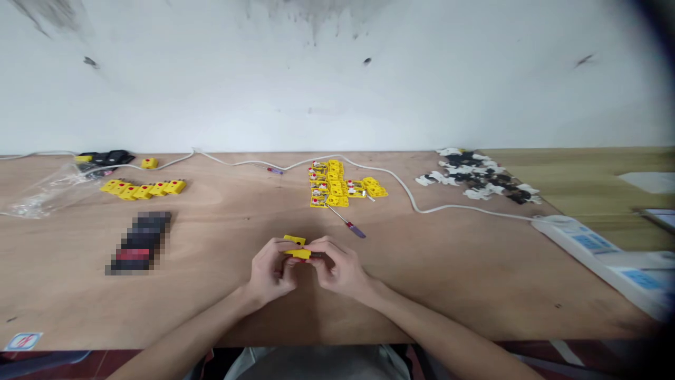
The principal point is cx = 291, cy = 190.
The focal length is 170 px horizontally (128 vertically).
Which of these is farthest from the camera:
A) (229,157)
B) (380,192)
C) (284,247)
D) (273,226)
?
(229,157)

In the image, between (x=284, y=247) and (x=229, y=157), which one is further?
(x=229, y=157)

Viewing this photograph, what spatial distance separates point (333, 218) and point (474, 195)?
411mm

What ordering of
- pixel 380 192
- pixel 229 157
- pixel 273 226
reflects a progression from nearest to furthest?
1. pixel 273 226
2. pixel 380 192
3. pixel 229 157

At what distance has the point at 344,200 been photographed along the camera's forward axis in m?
0.440

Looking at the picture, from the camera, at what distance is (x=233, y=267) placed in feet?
1.143

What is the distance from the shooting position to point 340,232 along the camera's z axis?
15.25 inches

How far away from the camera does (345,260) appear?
248 mm

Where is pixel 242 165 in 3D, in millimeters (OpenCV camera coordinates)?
(-158, -105, 536)

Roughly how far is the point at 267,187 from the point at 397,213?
1.164 ft

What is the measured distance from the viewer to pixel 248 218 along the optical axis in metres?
0.417

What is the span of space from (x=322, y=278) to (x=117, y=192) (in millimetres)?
596

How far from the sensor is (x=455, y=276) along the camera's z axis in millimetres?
325

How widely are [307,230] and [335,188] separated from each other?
0.169 m

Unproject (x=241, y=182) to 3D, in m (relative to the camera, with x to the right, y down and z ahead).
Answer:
(-0.146, -0.031, 0.491)

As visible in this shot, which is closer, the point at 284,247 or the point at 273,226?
the point at 284,247

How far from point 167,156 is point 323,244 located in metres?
0.638

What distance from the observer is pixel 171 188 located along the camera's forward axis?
1.531 feet

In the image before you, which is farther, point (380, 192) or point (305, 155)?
point (305, 155)

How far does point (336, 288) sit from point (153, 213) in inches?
17.80

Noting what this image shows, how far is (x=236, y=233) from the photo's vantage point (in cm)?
39.5

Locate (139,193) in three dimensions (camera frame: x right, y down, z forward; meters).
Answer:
(-0.416, 0.012, 0.459)

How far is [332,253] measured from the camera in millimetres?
252
